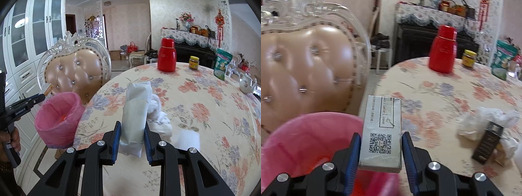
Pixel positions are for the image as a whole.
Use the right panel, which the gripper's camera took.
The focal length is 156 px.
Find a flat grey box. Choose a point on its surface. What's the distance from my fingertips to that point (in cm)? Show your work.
Where the fingertips would meet: at (381, 139), depth ~ 13.1 cm
Flat grey box: at (382, 132), depth ~ 12.2 cm
Forward = object depth - fingertip depth = 12.2 - 13.1 = -0.9 cm
Right of the fingertips ~ 0.1 cm
Down from the fingertips ~ -0.8 cm
Straight-line distance = sqrt(forward**2 + right**2 + down**2) = sqrt((-0.9)**2 + 0.1**2 + (-0.8)**2) = 1.2 cm
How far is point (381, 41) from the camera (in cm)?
235.4
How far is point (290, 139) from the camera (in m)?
0.276
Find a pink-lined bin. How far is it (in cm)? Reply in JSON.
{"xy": [301, 135], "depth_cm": 30.1}
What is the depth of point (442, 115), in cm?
41.7
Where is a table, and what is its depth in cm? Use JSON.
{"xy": [445, 94], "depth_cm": 52.5}
